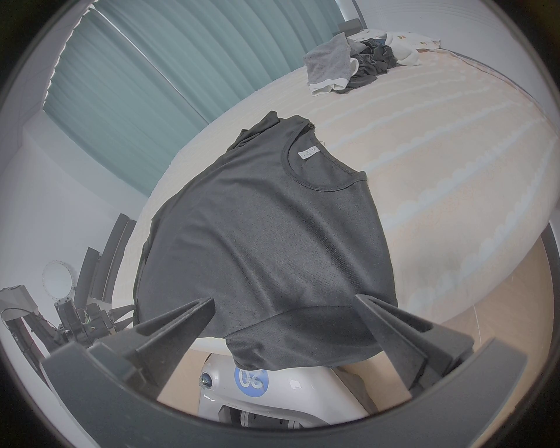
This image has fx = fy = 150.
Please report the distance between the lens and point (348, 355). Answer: I'd estimate 9.3 cm.
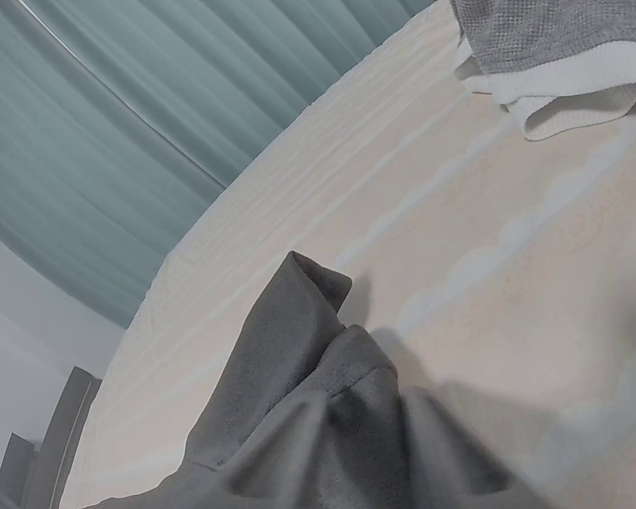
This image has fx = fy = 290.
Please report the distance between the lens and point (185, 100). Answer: I'd estimate 120.3 cm.
